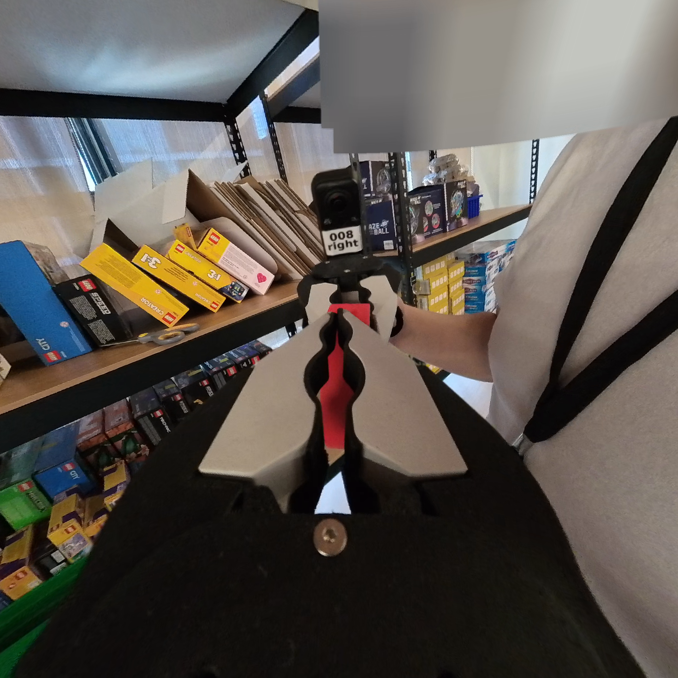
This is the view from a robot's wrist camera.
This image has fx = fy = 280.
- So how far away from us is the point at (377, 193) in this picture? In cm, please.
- 127.4 centimetres
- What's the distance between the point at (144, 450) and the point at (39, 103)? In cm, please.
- 98.2 centimetres
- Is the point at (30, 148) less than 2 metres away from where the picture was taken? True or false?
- true
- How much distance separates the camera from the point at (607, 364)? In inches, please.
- 6.8 inches
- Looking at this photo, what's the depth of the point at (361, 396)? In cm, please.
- 8.4 centimetres
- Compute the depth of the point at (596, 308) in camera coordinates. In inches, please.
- 7.4 inches
